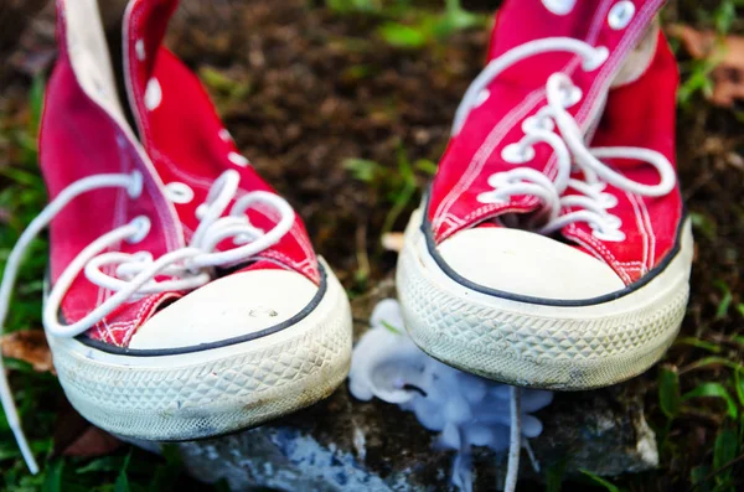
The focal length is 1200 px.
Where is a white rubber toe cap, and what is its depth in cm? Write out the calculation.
Pixel: (228, 310)
Edges: (132, 340), (313, 283)
Span in the image = √((313 - 132)² + (340 - 283)²) = 190 px
Physical span ≈ 6.4 cm
Depth = focal length · physical span / span in the image = 1200 · 6.4 / 190 = 40.4 cm
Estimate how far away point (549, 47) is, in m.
0.47
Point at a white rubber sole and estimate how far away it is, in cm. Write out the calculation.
Pixel: (211, 377)
Edges: (72, 404), (350, 352)
Span in the image = √((350 - 72)² + (404 - 352)²) = 283 px
Physical span ≈ 9.4 cm
Depth = focal length · physical span / span in the image = 1200 · 9.4 / 283 = 39.9 cm
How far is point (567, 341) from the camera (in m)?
0.40
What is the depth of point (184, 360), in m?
0.39
